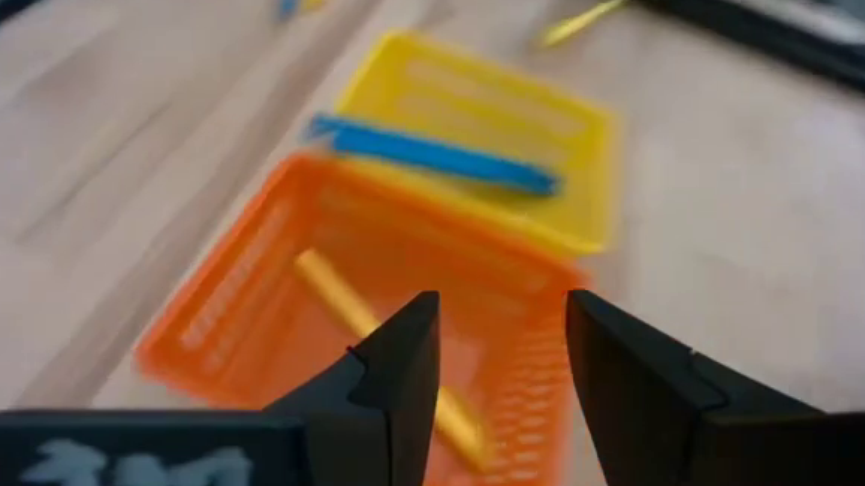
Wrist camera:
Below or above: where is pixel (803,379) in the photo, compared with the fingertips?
below

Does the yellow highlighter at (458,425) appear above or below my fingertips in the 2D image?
below

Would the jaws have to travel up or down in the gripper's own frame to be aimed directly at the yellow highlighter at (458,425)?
down

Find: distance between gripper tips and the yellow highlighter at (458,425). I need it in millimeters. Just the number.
137

